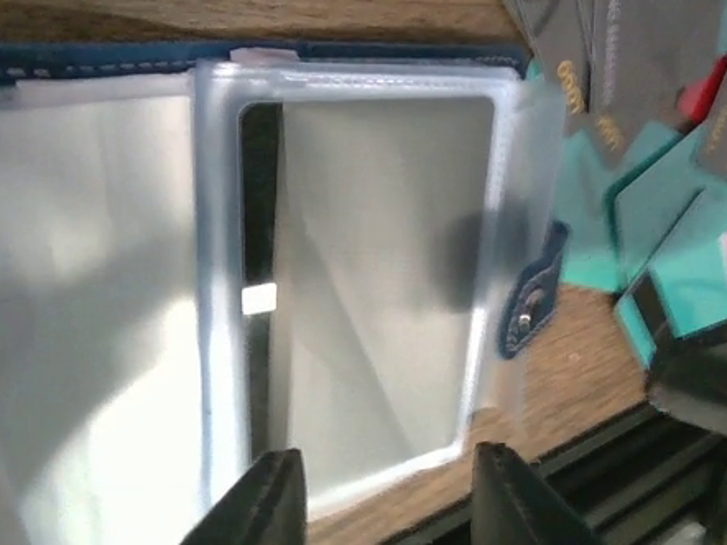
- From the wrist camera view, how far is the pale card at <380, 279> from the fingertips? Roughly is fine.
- 2 inches.
